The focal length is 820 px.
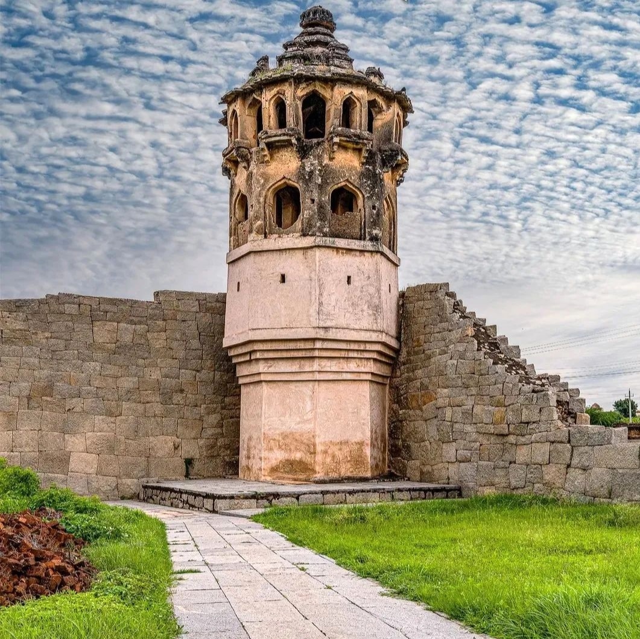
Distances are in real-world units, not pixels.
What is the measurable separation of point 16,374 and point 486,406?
8378mm

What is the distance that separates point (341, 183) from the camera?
15.4 metres

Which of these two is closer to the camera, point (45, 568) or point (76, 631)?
point (76, 631)

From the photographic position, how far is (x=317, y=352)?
14.8 meters

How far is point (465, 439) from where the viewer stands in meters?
14.1

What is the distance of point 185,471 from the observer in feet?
52.9

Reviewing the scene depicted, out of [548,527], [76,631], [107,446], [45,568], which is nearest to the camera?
[76,631]

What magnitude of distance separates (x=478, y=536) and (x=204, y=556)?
2.94m

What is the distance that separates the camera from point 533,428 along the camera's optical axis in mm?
12898

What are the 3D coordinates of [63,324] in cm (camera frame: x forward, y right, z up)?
(1546, -484, -10)

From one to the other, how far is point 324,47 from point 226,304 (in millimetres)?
5504

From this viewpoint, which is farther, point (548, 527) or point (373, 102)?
point (373, 102)

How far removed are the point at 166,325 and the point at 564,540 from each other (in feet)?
32.9

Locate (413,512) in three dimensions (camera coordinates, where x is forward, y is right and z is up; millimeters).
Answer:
(11094, 1266, -2618)

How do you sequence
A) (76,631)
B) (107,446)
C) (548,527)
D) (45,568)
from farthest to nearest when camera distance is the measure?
(107,446)
(548,527)
(45,568)
(76,631)

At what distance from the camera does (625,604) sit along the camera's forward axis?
207 inches

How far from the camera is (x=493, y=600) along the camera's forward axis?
5617 millimetres

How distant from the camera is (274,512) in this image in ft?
37.2

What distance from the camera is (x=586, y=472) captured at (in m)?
11.9

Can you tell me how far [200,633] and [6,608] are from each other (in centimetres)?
130

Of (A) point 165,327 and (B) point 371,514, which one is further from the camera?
(A) point 165,327

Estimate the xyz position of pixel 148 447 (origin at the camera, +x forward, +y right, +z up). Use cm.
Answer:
(1580, -331, -247)

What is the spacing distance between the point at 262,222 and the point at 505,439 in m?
5.99
